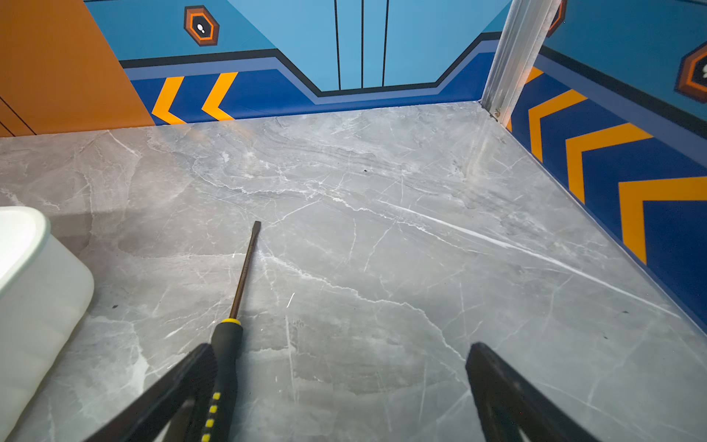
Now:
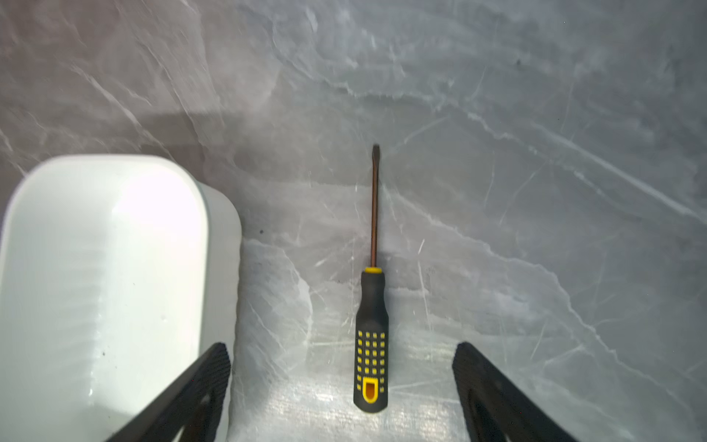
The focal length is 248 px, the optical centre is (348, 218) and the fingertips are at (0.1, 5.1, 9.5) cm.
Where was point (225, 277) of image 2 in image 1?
[30, 346]
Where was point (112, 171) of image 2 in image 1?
out of view
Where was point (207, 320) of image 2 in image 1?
out of view
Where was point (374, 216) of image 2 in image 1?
[245, 276]
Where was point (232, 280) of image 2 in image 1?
[40, 357]
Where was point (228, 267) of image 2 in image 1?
[45, 334]
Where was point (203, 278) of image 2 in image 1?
out of view
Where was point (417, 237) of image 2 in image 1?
[287, 291]
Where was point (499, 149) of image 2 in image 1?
[358, 217]
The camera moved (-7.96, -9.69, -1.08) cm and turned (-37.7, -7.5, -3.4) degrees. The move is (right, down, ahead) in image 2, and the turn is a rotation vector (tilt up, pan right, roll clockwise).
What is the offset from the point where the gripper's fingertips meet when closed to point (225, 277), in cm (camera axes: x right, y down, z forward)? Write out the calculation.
Same point in image 1: (30, 346)
Lens distortion: small
Without the rotation = (30, 346) rotated by (37.7, 7.5, 3.4) degrees = (119, 153)
Shift in y = 153 - 277 = -124 px
Pixels from centre = 153 - 218 = -65 px
Depth = (focal length · move down - pixels from centre · move ahead) / shift = (248 · (-9.69) - (-65) · (-1.08)) / (-124) = (-2403.12 - 70.2) / (-124) = -2473.32 / (-124) = 19.9 cm
Right of the camera ≈ -9.8 cm
Down from the camera ≈ 4.4 cm
Offset = (right, down, depth) - fingertips = (-9.8, 4.4, 19.9) - (0.1, 5.1, 9.5) = (-9.9, -0.7, 10.4) cm
Would the fingertips close on that exact spot? no
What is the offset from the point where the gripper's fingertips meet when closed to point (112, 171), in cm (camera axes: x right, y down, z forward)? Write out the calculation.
Same point in image 1: out of view, so can't triangulate
Depth by eye ≈ 20.3 cm
Right of the camera ≈ -19.4 cm
Down from the camera ≈ -3.7 cm
Offset = (right, down, depth) - fingertips = (-19.4, -3.7, 20.3) - (0.1, 5.1, 9.5) = (-19.5, -8.8, 10.8) cm
Would the fingertips close on that exact spot? no
